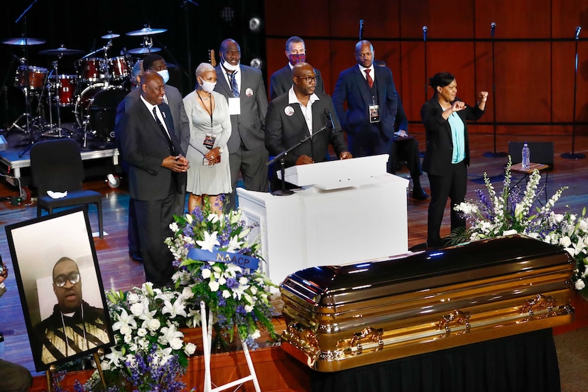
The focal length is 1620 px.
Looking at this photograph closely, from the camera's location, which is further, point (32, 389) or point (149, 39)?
point (149, 39)

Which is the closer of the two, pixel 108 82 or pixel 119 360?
pixel 119 360

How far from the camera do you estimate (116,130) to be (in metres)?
11.8

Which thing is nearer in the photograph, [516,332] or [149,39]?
[516,332]

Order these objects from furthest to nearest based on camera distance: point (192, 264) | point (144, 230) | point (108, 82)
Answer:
point (108, 82)
point (144, 230)
point (192, 264)

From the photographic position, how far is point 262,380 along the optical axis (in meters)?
8.08

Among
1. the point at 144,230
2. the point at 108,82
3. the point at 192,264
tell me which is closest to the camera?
the point at 192,264

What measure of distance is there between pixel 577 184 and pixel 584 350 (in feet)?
26.8

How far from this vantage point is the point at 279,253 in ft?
32.6

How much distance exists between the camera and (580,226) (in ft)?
31.0

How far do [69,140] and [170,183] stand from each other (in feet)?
12.8

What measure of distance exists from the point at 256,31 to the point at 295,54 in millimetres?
10975

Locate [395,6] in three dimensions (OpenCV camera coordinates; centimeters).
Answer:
(155, -291, 2483)

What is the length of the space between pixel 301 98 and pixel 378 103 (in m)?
3.32

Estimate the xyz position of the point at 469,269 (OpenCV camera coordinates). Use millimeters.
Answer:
(797, 334, 7348)

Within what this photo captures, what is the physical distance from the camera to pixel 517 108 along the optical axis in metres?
24.1

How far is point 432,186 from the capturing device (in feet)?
40.0

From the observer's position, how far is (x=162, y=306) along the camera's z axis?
789 cm

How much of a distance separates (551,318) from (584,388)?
811 mm

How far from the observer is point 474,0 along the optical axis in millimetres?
23750

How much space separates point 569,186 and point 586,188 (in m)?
0.25

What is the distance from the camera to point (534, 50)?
76.9ft

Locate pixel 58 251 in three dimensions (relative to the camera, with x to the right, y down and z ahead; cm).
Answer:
(-102, 24, 699)
